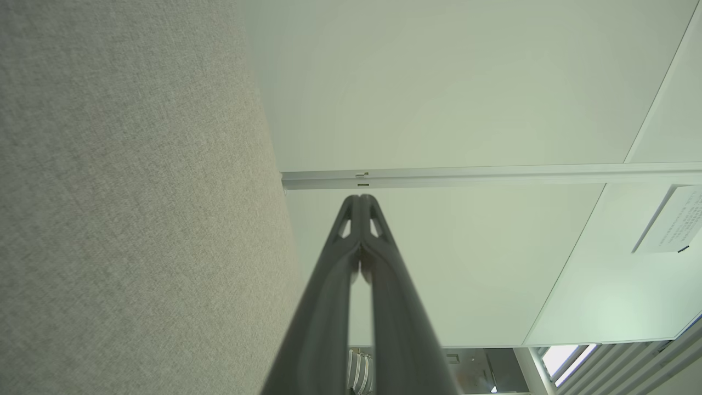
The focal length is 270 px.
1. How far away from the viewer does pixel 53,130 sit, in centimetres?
11.3 centimetres.
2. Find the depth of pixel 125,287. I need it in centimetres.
That's 14.8 centimetres.
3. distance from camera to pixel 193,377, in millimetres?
Roughly 197 millimetres.
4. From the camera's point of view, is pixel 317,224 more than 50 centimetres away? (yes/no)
yes
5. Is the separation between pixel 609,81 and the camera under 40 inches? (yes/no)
yes
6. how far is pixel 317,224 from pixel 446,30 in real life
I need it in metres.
My estimate is 0.606 metres.
